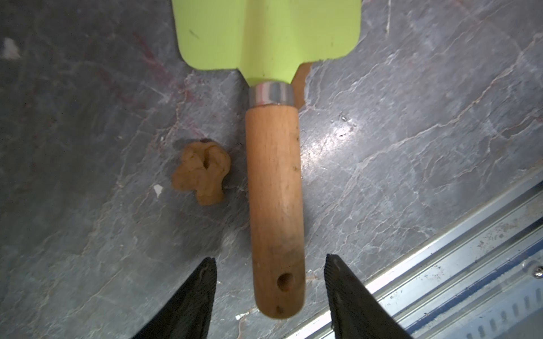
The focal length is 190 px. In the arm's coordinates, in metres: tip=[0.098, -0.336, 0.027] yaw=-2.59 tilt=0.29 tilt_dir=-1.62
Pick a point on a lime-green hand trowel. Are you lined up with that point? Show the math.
Lime-green hand trowel: pixel (259, 37)
Spot straight below the gripper: (271, 269)
Gap right in the image ≈ -0.003 m
Gap up in the image ≈ 0.100 m
Image right, in the arm's axes = (cos(yaw), sin(yaw)) = (cos(-2.59), sin(-2.59)) = (-0.852, -0.524)
Image up, in the arm's axes = (-sin(yaw), cos(yaw)) = (0.524, -0.852)
Move = gap right · image right + gap up · image up = -0.003 · (-0.852, -0.524) + 0.100 · (0.524, -0.852) = (0.055, -0.084) m
Goal = tip + move = (0.098, -0.336) + (0.055, -0.084) = (0.153, -0.420) m
Length of the move = √(0.055² + (-0.084)²) = 0.100 m
Lined up (within 0.02 m)? 0.100 ≥ 0.02, so no
